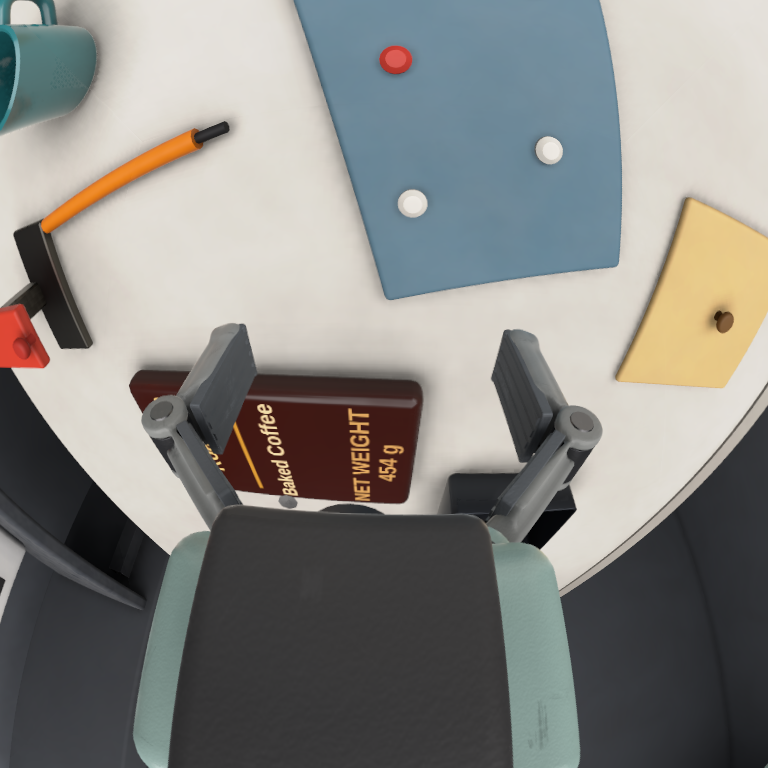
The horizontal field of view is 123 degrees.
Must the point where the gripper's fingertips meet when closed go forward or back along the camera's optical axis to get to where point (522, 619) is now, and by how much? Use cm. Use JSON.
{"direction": "back", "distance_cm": 9.2}

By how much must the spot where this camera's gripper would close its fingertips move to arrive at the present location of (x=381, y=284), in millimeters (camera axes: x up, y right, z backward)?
(48, 2, -80)

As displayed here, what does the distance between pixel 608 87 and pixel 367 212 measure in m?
0.159

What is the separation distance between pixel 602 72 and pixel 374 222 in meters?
0.161

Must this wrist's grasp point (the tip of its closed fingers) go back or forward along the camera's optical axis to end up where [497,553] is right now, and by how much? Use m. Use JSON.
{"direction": "back", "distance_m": 0.082}

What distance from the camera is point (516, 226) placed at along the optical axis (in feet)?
0.600

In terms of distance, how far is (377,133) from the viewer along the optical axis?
153 millimetres

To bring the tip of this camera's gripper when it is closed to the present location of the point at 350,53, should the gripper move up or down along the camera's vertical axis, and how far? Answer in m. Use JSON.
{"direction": "up", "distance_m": 0.149}

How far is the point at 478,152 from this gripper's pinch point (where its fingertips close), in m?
0.122

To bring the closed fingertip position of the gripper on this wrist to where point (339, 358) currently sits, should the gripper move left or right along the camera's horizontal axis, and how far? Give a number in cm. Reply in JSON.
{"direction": "left", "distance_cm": 2.9}

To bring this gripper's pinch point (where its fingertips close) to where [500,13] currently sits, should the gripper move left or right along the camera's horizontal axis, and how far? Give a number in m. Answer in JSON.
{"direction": "right", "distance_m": 0.061}

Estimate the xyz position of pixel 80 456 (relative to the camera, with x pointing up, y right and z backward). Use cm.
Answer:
(-11.2, -46.9, -40.6)

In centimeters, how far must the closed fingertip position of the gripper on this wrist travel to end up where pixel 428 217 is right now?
9.7

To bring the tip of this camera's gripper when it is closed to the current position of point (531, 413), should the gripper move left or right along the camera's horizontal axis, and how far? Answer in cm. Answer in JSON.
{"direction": "right", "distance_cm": 4.9}

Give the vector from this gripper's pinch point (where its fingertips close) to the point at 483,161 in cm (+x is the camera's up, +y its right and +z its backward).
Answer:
(10.4, 5.7, -2.4)

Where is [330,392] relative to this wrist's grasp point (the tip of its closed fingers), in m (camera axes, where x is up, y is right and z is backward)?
(-0.020, -0.035, -0.123)

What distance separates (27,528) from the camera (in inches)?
15.21

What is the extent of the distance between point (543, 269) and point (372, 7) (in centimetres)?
18.0

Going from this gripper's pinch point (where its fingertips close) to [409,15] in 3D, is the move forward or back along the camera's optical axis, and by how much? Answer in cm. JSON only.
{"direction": "back", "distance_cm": 2.9}

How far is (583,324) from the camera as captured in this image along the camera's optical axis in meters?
0.235
